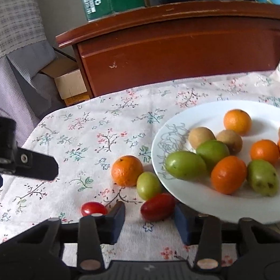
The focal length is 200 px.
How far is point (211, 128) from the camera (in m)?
0.245
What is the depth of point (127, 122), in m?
0.308
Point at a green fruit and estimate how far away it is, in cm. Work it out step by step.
Location: (148, 186)
Opposite edges: (136, 191), (158, 179)
Span in the image = √((158 − 136)² + (191 − 179)²) = 25 px
Actual span ≈ 2.3 cm
Distance from the camera = focal length × actual span / span in the image = 200 × 2.3 / 25 = 18.4 cm
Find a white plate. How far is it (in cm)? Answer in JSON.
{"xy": [232, 210], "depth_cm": 14.5}
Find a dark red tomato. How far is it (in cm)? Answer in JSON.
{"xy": [158, 207], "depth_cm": 16.1}
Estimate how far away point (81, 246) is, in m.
0.067
